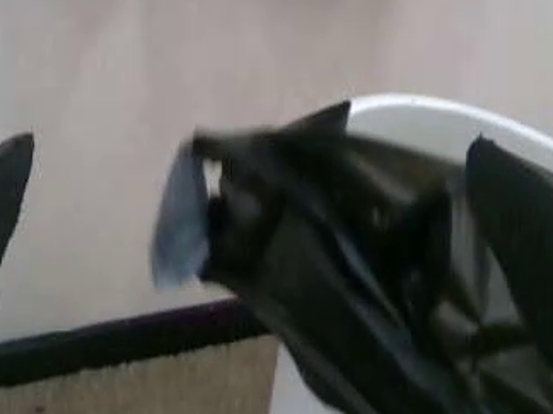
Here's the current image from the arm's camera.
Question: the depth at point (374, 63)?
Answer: The camera is 624 millimeters from point (374, 63).

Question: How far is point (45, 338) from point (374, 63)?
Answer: Somewhere around 433 millimeters.

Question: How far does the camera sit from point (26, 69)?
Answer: 461 millimeters from the camera.

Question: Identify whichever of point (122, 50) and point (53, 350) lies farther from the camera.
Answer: Point (53, 350), it's more distant.

